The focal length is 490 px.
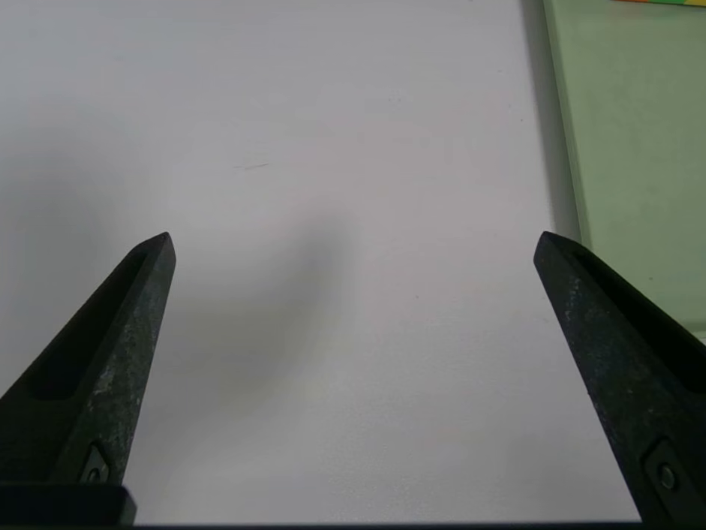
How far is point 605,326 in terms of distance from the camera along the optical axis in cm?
9.3

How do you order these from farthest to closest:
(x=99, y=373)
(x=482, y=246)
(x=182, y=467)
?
(x=482, y=246), (x=182, y=467), (x=99, y=373)

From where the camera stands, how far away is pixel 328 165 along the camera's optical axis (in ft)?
0.765

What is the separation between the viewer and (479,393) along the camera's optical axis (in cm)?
22.3

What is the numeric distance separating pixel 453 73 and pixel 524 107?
0.039 m

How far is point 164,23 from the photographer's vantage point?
9.36 inches

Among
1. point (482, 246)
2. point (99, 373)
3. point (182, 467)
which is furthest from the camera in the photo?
point (482, 246)

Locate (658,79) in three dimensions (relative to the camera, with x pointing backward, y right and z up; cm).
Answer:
(-25.4, 15.3, 9.4)

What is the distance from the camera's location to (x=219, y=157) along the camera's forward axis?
0.229 metres

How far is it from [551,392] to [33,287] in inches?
9.51

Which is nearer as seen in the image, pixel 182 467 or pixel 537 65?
pixel 182 467

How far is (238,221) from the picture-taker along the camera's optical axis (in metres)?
0.225

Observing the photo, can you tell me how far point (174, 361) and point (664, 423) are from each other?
0.187m

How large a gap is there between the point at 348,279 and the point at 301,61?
0.370ft

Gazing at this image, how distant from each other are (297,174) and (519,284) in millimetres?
117

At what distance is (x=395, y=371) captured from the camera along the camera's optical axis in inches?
8.69

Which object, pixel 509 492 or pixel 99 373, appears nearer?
pixel 99 373

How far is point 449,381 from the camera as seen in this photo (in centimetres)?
22.2

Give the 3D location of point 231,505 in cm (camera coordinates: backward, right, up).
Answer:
(-20.5, -5.2, -10.4)

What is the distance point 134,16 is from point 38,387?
23.2 cm

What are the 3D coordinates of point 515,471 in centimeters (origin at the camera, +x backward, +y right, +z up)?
(-21.9, 7.0, -9.0)

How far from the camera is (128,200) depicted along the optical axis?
0.222 metres

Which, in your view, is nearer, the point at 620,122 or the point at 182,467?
the point at 182,467
